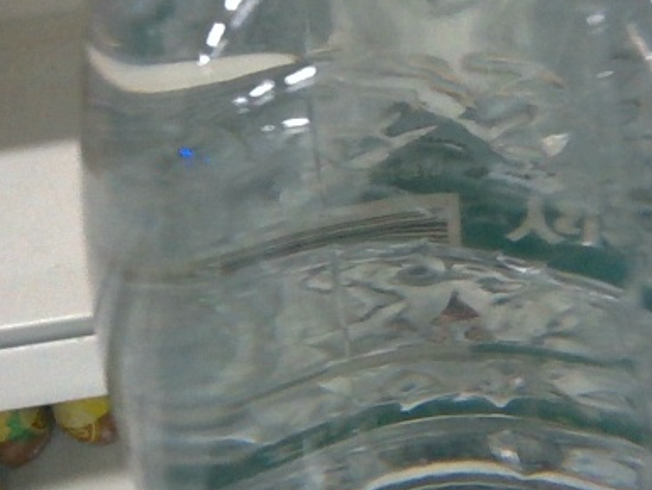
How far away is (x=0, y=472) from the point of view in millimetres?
581

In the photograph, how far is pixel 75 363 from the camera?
281 millimetres

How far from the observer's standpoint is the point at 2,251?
32.3 centimetres

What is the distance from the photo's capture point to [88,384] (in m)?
0.287

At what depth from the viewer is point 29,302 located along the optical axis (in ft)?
0.960
